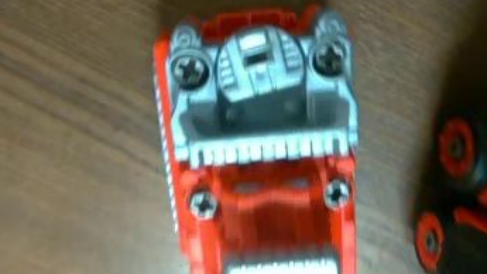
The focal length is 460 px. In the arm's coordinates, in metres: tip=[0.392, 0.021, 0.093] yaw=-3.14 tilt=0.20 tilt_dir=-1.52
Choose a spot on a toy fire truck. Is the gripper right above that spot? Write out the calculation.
Toy fire truck: pixel (254, 92)
Going straight down, the gripper lands at: (197, 170)
Error right in the picture ≈ 0.015 m
Error up in the picture ≈ 0.024 m
Picture right, in the arm's axes = (cos(yaw), sin(yaw)) = (cos(-3.14), sin(-3.14)) = (-1.000, -0.002)
Picture up, in the arm's axes = (-sin(yaw), cos(yaw)) = (0.002, -1.000)
Move = error right × picture right + error up × picture up = 0.015 × (-1.000, -0.002) + 0.024 × (0.002, -1.000) = (-0.015, -0.024) m
Target = tip + move = (0.392, 0.021) + (-0.015, -0.024) = (0.377, -0.003) m
Distance to move = √((-0.015)² + (-0.024)²) = 0.028 m
Lined up (within 0.02 m)? 0.028 ≥ 0.02, so no
